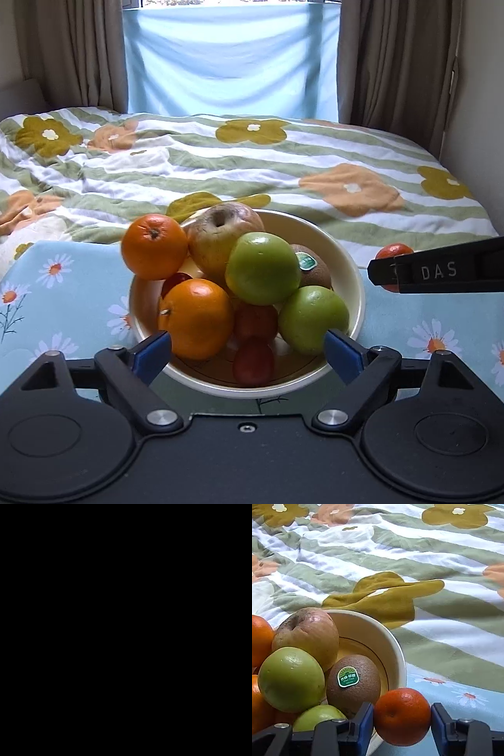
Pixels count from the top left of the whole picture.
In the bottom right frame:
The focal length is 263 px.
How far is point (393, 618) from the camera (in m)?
0.583
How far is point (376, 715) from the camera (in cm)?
13.4
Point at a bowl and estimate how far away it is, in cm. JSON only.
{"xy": [395, 644], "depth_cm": 24.9}
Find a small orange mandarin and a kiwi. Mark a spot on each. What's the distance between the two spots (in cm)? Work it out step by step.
Small orange mandarin: pixel (401, 716), depth: about 12.8 cm
Kiwi: pixel (353, 684), depth: about 22.0 cm
Gap across the image: about 4.0 cm
Depth gap = 22.0 - 12.8 = 9.2 cm
Total distance = sqrt(gap across the image^2 + depth gap^2) = sqrt(4.0^2 + 9.2^2) = 10.0 cm
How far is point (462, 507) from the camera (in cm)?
92.0
